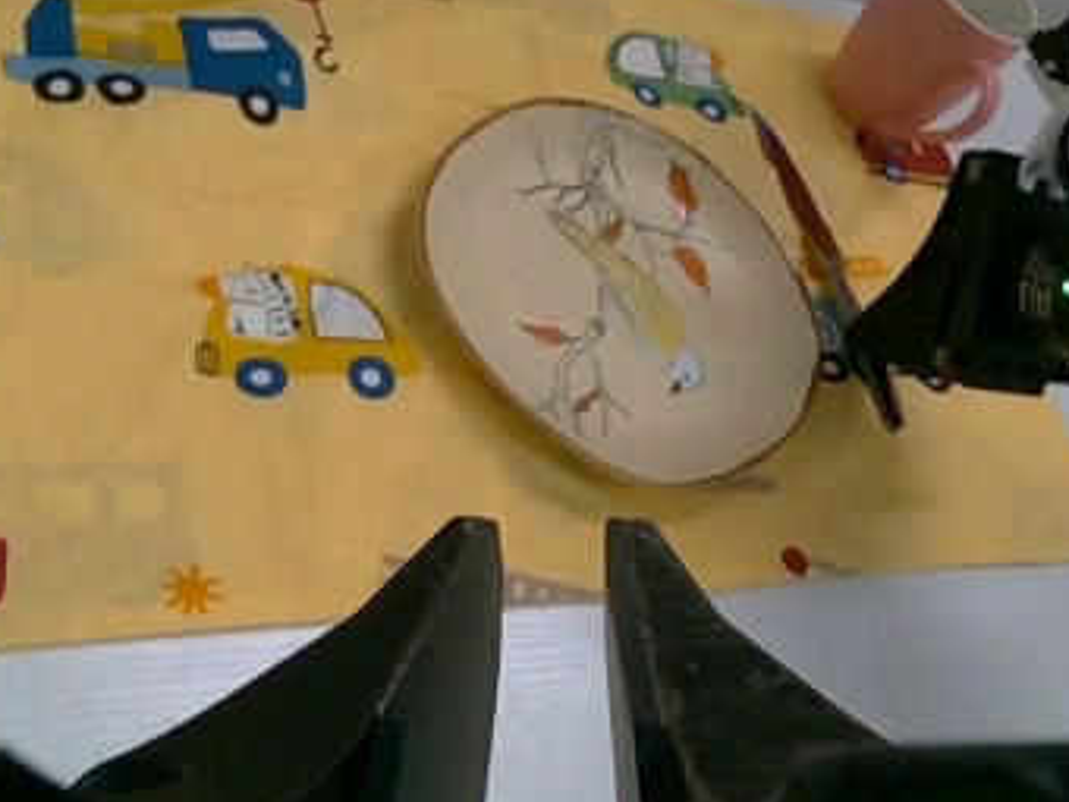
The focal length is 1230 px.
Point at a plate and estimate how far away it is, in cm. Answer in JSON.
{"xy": [608, 278], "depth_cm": 55.8}
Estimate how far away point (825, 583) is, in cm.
54.5
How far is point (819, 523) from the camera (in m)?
0.559
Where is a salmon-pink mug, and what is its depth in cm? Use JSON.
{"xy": [951, 17], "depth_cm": 64.8}
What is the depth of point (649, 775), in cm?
7.4
